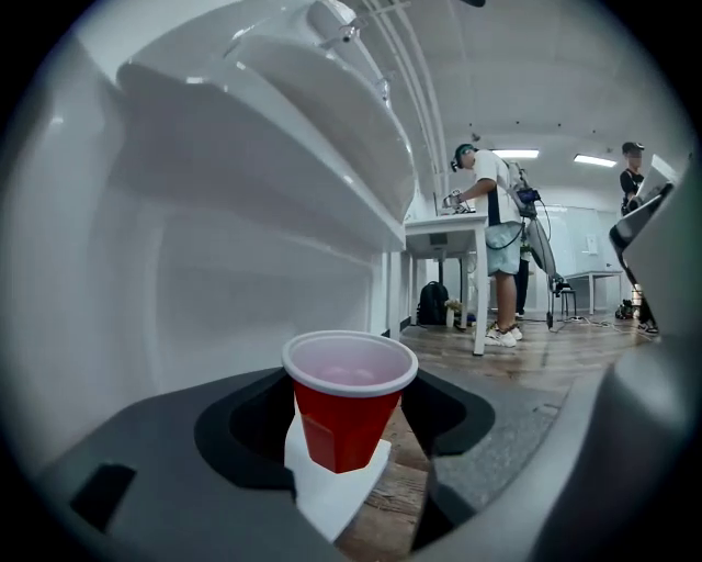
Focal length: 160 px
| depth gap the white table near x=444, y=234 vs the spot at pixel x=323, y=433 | 83.9 centimeters |
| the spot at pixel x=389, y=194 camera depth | 14.3 centimeters |
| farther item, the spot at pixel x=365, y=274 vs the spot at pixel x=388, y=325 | The spot at pixel x=388, y=325 |
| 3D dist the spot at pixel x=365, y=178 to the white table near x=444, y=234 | 99.8 centimeters |
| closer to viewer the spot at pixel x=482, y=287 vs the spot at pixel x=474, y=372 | The spot at pixel x=474, y=372 |
